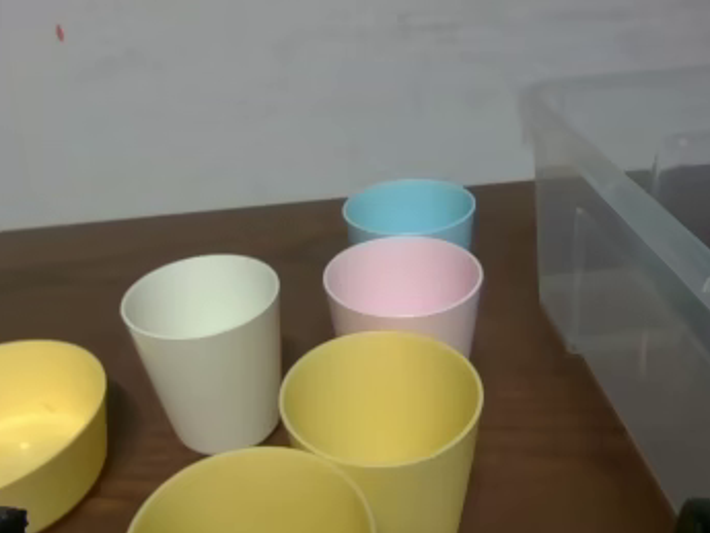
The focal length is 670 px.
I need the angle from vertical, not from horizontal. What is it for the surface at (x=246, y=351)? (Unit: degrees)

9 degrees

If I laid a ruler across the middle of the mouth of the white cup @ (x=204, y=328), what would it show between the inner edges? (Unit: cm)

7.2 centimetres

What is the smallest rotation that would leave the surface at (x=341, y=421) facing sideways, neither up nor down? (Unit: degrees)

7 degrees

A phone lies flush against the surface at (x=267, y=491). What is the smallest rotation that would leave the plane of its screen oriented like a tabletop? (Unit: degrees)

79 degrees

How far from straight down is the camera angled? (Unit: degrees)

61 degrees

